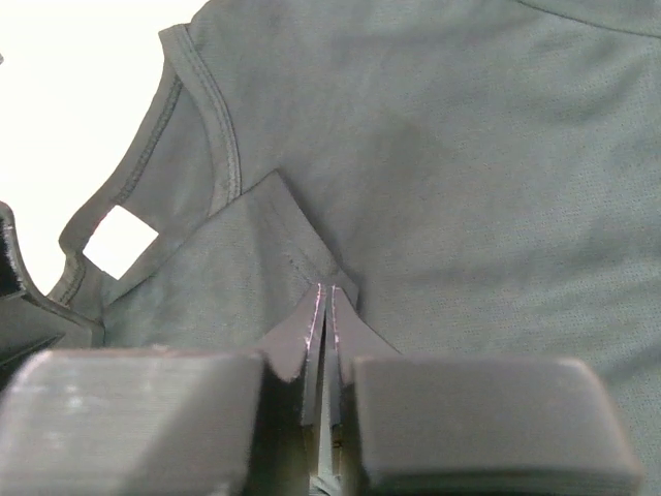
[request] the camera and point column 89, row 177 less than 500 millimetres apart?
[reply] yes
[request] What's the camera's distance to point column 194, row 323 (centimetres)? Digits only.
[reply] 21.1
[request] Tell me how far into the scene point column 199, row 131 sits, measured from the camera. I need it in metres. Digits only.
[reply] 0.201
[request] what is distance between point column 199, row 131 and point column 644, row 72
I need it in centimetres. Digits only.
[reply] 19.8
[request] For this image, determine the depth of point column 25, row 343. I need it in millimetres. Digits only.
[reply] 167
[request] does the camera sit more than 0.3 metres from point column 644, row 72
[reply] no
